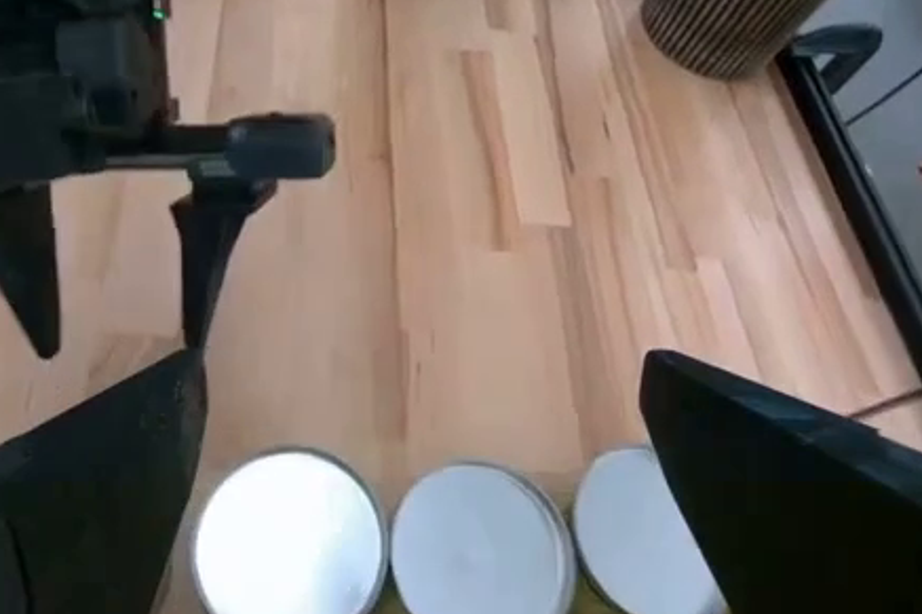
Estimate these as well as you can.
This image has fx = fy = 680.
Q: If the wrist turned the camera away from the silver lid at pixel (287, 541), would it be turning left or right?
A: right
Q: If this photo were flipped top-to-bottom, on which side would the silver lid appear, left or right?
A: left
